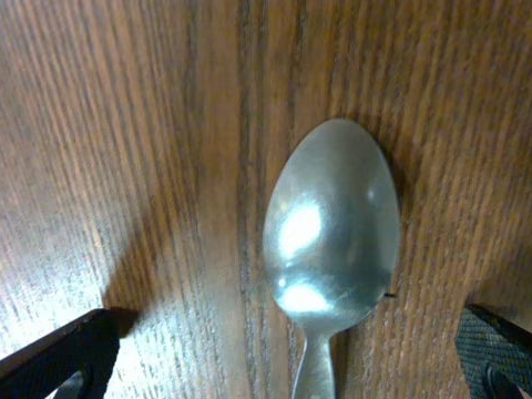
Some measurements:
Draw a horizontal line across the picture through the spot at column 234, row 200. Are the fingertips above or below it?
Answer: Below.
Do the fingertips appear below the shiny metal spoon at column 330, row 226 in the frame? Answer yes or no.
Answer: Yes.
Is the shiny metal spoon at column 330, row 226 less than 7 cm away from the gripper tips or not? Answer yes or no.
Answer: Yes.
